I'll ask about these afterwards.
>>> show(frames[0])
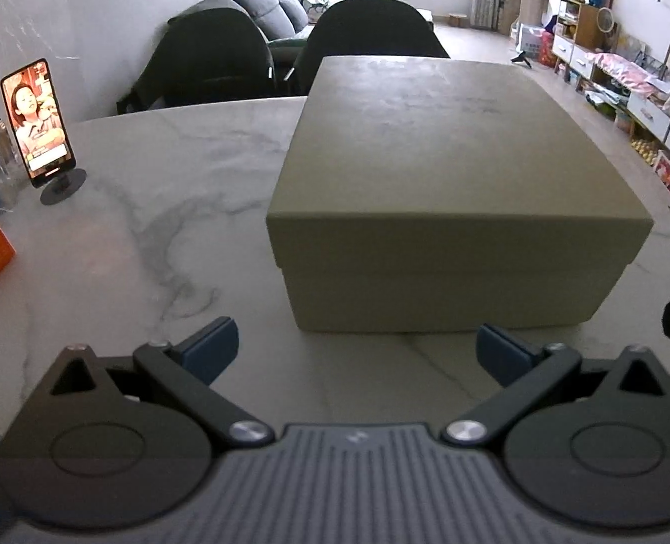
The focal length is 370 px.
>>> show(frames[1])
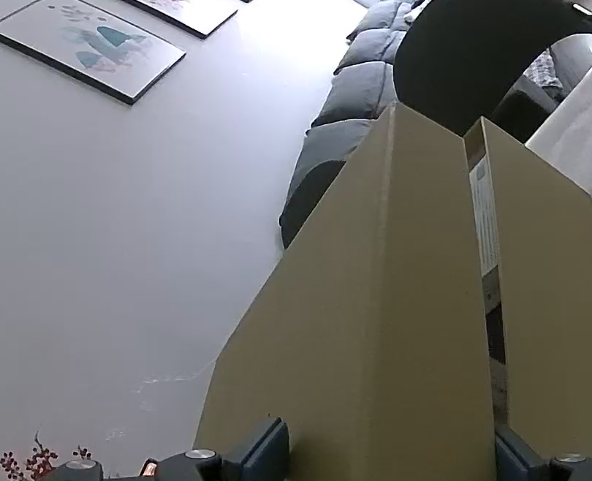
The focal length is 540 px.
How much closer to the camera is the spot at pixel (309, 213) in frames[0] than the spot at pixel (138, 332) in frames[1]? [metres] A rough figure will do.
1.07 m
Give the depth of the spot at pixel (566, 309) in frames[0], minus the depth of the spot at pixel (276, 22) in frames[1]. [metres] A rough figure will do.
-2.53 m
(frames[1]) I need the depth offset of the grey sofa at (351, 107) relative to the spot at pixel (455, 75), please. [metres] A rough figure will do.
about 1.03 m
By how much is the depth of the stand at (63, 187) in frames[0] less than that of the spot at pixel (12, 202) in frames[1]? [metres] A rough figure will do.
0.88 m
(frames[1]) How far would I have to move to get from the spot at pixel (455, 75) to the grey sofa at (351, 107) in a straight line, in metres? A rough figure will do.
about 1.05 m
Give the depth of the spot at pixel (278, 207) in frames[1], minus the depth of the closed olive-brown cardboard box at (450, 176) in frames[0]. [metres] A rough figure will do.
1.58 m
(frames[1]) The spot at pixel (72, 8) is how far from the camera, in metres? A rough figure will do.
about 2.00 m
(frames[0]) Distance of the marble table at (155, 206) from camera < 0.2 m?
no
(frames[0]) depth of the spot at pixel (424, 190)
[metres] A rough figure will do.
about 0.19 m
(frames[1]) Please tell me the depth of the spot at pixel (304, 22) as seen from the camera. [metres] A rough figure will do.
about 2.95 m
